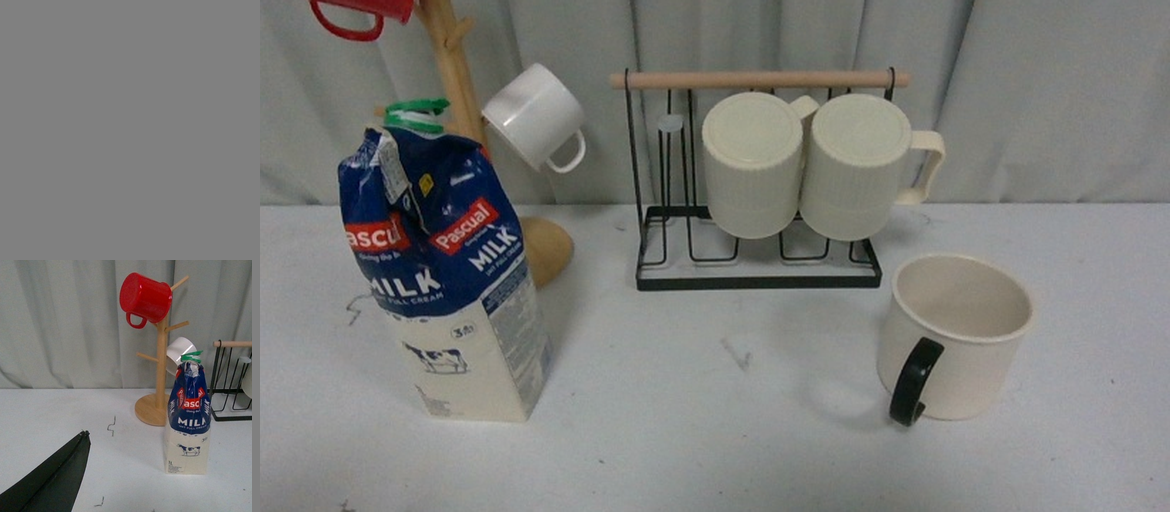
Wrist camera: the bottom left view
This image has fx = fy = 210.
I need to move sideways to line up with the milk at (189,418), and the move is 4.4 cm right.
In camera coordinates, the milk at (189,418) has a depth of 30.1 cm.
